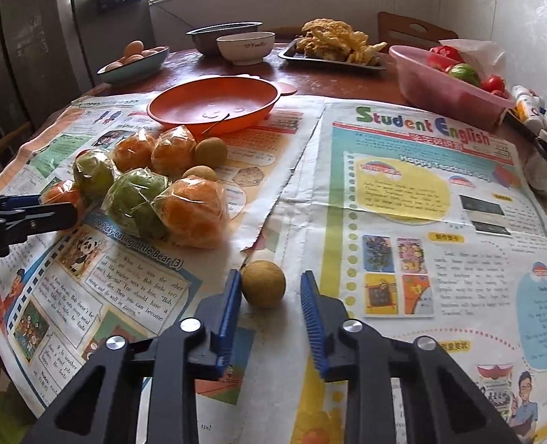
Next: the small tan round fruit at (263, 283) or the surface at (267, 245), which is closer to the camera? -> The small tan round fruit at (263, 283)
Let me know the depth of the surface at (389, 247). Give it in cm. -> 14.5cm
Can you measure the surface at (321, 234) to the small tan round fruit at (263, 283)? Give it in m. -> 0.056m
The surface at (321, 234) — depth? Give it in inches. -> 6.1in
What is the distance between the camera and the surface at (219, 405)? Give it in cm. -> 9.2cm
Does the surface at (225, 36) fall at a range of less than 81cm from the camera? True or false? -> True
